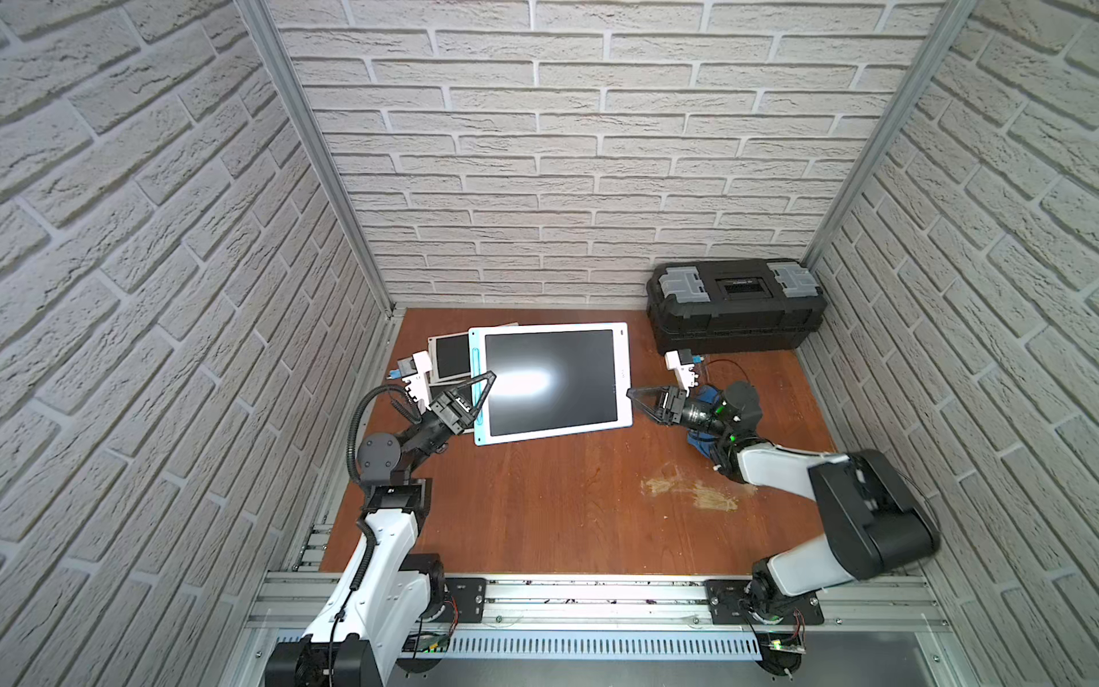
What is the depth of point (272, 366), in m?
0.777
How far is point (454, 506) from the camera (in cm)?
86.8
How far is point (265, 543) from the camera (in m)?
0.774
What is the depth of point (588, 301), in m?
1.261
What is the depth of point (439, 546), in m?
0.823
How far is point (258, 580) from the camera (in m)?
0.760
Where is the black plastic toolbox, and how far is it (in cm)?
(695, 307), 99.4 cm
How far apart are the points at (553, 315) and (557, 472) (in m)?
0.482
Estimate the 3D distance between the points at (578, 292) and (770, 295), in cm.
51.4
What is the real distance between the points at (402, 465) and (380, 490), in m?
0.085
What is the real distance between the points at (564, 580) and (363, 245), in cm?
92.6
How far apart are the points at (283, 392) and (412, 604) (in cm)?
48.4
